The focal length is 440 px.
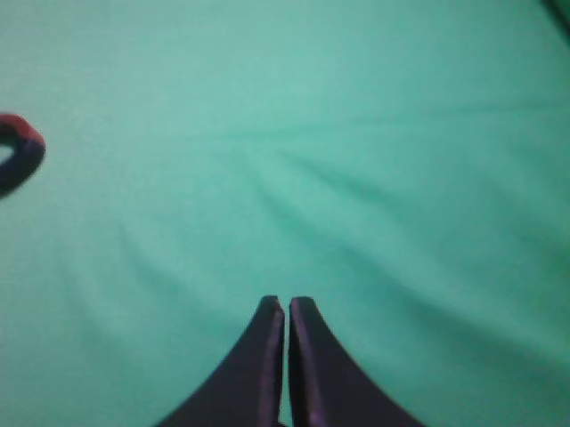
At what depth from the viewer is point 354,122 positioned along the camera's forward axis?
1.259ft

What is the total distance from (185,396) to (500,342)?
21.3cm

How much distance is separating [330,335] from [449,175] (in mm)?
291

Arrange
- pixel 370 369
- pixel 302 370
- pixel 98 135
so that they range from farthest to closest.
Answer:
pixel 98 135 > pixel 370 369 > pixel 302 370

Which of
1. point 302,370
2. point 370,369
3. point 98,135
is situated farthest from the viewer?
point 98,135

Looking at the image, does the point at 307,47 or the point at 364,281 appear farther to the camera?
the point at 307,47

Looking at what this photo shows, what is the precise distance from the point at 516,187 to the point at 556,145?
55 mm

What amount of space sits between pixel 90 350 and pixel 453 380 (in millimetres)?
246

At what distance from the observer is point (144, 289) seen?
323mm

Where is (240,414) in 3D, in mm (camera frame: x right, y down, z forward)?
(-7, 32, 65)

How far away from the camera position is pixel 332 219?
342mm

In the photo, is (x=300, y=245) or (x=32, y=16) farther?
(x=32, y=16)

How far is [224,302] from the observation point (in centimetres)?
31.6

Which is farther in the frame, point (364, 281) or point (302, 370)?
point (364, 281)

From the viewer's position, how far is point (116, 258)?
33.5 cm

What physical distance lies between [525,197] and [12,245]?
0.40 m

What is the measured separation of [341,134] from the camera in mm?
378

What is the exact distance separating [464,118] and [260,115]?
17.7 cm

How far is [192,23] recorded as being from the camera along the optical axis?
457 millimetres

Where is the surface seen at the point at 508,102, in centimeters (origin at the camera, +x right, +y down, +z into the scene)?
(19.3, -8.2, 38.3)

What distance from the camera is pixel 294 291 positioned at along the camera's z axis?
31.7 cm

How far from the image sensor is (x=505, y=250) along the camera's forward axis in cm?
32.3

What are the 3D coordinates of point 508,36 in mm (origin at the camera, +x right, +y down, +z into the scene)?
(209, -152, 417)
